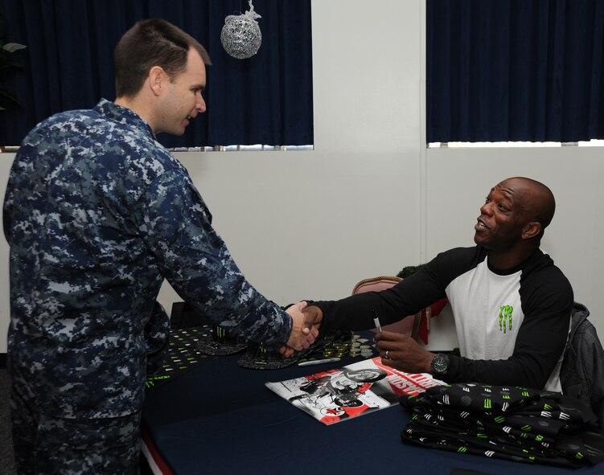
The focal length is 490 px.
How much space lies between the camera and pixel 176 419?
1.30m

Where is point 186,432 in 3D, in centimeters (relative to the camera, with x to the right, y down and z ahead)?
(-29, 49, 124)

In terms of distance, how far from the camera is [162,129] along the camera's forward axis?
4.80ft

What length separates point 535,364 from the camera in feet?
4.70

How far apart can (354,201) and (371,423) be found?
2562 millimetres

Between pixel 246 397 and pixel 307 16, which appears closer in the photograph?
pixel 246 397

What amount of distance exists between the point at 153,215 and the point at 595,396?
1.32 metres

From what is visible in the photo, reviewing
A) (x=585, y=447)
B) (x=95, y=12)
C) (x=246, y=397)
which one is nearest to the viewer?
(x=585, y=447)

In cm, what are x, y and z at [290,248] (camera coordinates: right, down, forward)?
(-9, 9, 374)

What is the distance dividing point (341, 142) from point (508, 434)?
9.09 feet

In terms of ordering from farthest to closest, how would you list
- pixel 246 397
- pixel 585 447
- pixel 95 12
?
pixel 95 12, pixel 246 397, pixel 585 447

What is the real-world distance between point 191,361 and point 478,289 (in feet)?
3.42

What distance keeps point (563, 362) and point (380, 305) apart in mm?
647

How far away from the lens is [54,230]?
3.79 ft

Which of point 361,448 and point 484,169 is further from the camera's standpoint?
point 484,169

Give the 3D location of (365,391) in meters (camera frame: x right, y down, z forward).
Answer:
(0.18, 0.45, 1.43)

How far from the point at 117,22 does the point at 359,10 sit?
5.76 feet

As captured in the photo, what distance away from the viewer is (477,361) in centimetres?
142

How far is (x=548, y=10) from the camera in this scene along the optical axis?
11.8 ft

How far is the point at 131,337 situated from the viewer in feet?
4.00

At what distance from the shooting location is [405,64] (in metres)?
3.57

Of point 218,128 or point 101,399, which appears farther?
point 218,128

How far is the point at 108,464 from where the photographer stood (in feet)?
3.89
